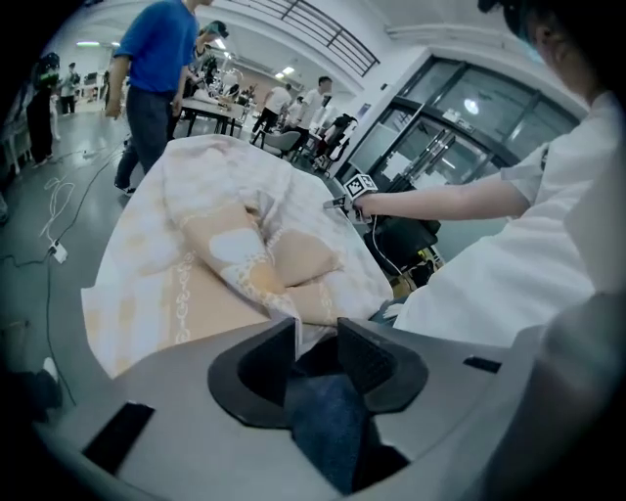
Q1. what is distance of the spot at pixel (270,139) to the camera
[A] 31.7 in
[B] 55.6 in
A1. [B]

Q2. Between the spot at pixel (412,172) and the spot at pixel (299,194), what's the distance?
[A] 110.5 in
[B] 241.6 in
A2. [A]

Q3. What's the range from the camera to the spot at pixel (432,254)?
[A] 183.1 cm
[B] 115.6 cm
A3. [A]

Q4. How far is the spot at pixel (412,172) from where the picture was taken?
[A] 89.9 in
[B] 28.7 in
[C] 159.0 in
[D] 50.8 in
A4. [A]

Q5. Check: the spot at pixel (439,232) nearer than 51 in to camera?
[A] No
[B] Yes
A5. [A]

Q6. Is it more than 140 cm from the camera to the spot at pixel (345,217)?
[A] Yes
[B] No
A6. [B]

